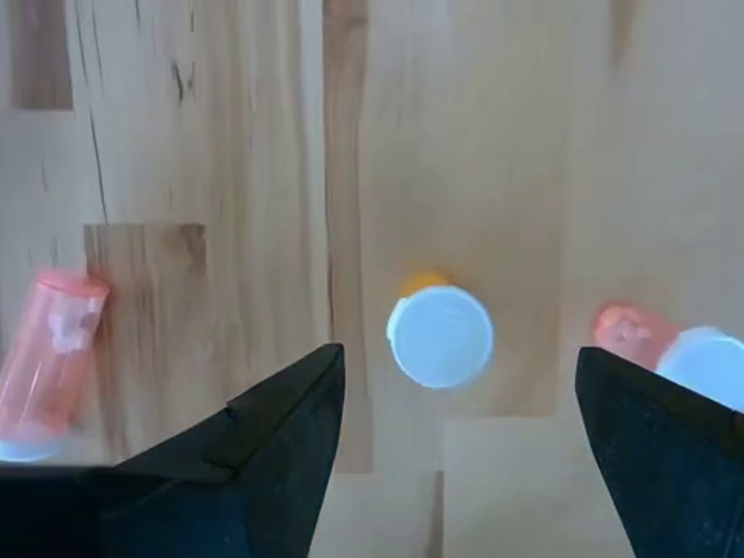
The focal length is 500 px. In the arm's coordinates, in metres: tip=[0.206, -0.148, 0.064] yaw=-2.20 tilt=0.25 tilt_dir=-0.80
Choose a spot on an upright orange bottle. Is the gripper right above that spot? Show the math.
Upright orange bottle: at (440, 335)
Going straight down, the gripper lands at: (459, 344)
Gap right in the image ≈ -0.005 m
Gap up in the image ≈ 0.003 m
Image right, in the arm's axes = (cos(yaw), sin(yaw)) = (cos(-2.20), sin(-2.20)) = (-0.589, -0.808)
Image up, in the arm's axes = (-sin(yaw), cos(yaw)) = (0.808, -0.589)
Move = gap right * image right + gap up * image up = -0.005 * (-0.589, -0.808) + 0.003 * (0.808, -0.589) = (0.005, 0.002) m
New position = tip + move = (0.206, -0.148) + (0.005, 0.002) = (0.211, -0.146) m
Length of the move = sqrt(0.005^2 + 0.002^2) = 0.005 m
Lined up (within 0.02 m)? 0.005 < 0.02, so yes
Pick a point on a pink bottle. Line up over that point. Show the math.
Pink bottle: at (41, 365)
Going straight down, the gripper lands at: (459, 344)
Gap right in the image ≈ -0.146 m
Gap up in the image ≈ -0.017 m
Image right, in the arm's axes = (cos(yaw), sin(yaw)) = (cos(-2.20), sin(-2.20)) = (-0.589, -0.808)
Image up, in the arm's axes = (-sin(yaw), cos(yaw)) = (0.808, -0.589)
Move = gap right * image right + gap up * image up = -0.146 * (-0.589, -0.808) + (-0.017) * (0.808, -0.589) = (0.072, 0.128) m
New position = tip + move = (0.206, -0.148) + (0.072, 0.128) = (0.278, -0.020) m
Length of the move = sqrt(0.072^2 + 0.128^2) = 0.147 m
Lined up before the move (within 0.02 m)? 0.147 >= 0.02, so no
